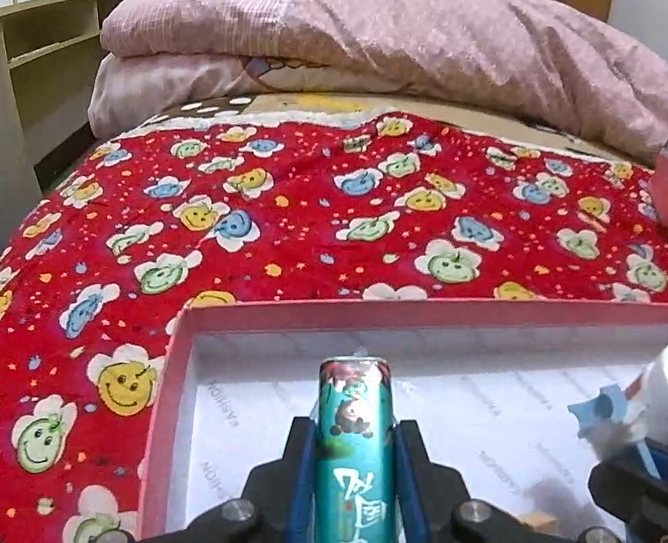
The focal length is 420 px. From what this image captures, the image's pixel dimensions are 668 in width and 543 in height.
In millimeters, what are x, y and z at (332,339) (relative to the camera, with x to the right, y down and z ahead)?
(0, 27, 163)

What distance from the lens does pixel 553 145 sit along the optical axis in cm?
50.9

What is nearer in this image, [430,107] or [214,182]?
[214,182]

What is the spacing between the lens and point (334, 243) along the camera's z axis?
0.807ft

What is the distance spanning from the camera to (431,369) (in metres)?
0.171

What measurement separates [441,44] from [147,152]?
1.423 ft

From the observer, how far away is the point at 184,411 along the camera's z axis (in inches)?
5.69

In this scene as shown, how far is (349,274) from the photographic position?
0.225 metres

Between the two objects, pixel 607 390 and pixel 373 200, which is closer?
pixel 607 390

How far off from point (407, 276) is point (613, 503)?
150 mm

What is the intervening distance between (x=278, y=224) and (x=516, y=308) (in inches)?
6.32

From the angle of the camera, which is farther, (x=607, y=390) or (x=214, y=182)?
(x=214, y=182)

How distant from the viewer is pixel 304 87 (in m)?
0.575

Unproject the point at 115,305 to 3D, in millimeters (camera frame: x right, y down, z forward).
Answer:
(-114, 15, 196)

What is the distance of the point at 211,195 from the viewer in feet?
0.972

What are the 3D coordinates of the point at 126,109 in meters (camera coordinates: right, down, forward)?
(-0.326, -0.266, 0.570)

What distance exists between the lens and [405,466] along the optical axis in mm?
94

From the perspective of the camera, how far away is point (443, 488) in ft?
0.272

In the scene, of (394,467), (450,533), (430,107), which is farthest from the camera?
(430,107)

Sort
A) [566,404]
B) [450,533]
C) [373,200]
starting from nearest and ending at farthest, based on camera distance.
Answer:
[450,533], [566,404], [373,200]

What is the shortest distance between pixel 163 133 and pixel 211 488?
15.34 inches

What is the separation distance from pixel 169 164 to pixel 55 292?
17.6 centimetres

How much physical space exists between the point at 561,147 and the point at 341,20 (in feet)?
1.184
